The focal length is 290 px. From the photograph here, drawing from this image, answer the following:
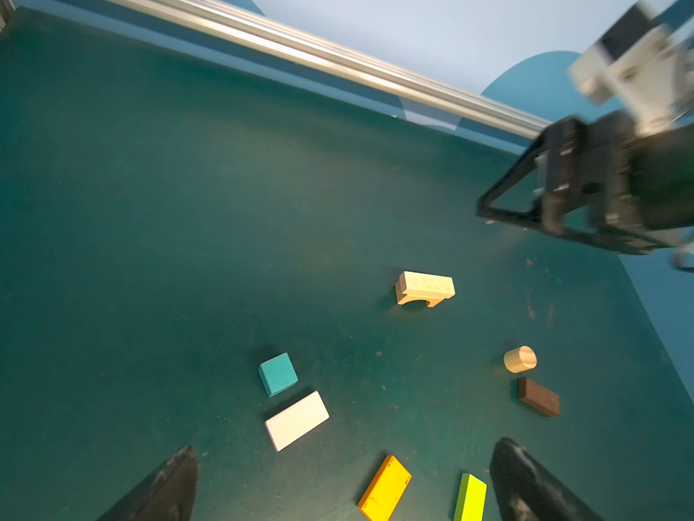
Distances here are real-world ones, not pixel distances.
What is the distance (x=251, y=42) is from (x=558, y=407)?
0.651 meters

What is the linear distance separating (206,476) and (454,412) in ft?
0.940

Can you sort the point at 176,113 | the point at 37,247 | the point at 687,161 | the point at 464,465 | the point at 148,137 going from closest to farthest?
1. the point at 687,161
2. the point at 37,247
3. the point at 464,465
4. the point at 148,137
5. the point at 176,113

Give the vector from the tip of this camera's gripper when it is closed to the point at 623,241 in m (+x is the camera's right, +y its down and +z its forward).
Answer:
(0.182, -0.070, 0.105)

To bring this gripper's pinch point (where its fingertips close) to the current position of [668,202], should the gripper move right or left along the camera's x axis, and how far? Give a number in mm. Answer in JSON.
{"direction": "right", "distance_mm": 180}

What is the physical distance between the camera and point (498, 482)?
83mm

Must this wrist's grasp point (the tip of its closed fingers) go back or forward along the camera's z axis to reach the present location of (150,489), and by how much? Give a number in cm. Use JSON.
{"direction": "back", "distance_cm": 2.2}

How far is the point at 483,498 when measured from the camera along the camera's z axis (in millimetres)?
309

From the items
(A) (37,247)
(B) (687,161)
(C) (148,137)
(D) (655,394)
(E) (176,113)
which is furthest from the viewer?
(D) (655,394)

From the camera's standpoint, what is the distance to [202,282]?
0.325 metres

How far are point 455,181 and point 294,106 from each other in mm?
320

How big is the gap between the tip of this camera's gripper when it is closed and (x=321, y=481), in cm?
23.9

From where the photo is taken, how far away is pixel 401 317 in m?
0.394

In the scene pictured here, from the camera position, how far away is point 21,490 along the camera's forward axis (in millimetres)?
206

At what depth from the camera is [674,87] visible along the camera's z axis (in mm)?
193

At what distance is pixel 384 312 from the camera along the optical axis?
0.388 meters

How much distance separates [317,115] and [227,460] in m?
0.486

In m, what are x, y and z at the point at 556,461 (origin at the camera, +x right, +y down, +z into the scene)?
(0.283, 0.253, 0.375)

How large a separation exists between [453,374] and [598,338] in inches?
13.30

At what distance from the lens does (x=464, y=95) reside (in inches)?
22.03

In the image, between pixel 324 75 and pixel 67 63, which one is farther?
pixel 324 75

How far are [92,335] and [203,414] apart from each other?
0.126 m

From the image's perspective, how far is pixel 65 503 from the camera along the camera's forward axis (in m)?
0.210

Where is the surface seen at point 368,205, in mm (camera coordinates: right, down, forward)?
(32, -78, 466)

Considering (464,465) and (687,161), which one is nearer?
(687,161)

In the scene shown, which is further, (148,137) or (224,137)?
(224,137)

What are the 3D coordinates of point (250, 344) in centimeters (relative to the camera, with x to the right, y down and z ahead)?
(-10.7, 8.8, 31.1)
